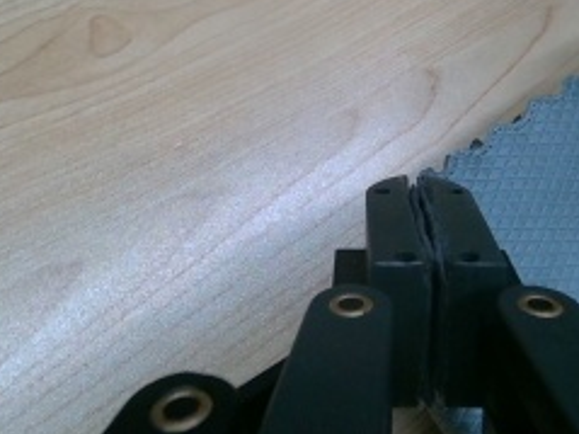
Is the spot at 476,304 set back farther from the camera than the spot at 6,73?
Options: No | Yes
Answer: No
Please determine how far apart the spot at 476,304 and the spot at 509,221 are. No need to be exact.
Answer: 5 centimetres
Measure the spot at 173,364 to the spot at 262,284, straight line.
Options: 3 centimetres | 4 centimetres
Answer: 3 centimetres
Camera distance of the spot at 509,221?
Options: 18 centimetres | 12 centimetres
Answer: 12 centimetres
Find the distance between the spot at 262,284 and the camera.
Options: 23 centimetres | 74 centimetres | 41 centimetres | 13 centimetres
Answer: 13 centimetres
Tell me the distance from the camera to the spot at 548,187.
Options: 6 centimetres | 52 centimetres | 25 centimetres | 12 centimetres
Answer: 12 centimetres
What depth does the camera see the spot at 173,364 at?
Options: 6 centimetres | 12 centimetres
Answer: 12 centimetres
